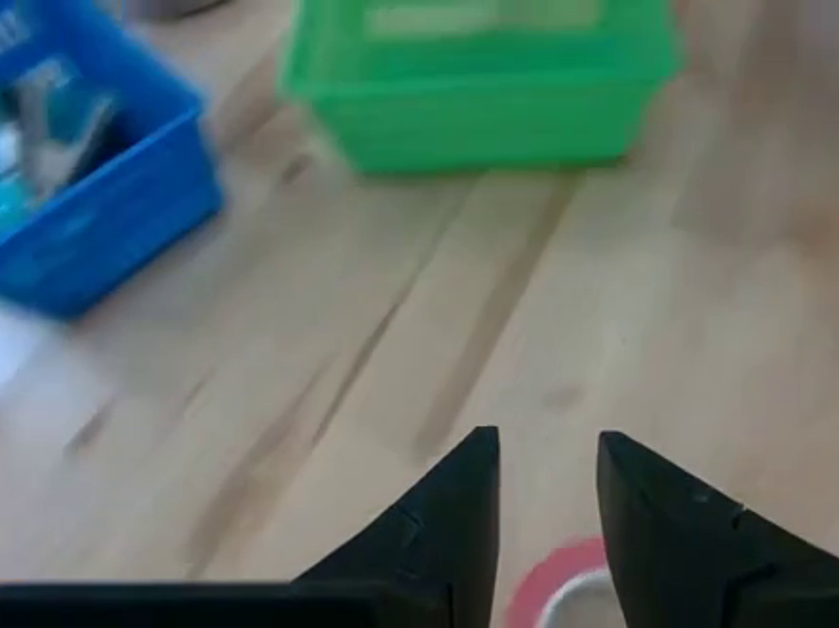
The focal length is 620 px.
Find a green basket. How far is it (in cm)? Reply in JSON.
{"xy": [446, 84], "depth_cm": 22.9}
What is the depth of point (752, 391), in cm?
22.8
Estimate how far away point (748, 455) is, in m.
0.217
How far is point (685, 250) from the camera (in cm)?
25.9
